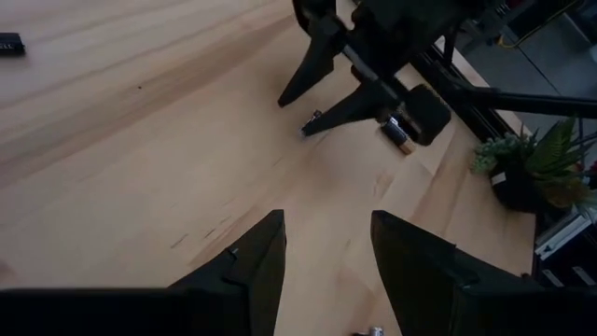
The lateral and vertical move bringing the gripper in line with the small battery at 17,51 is 21 cm left and 6 cm up.
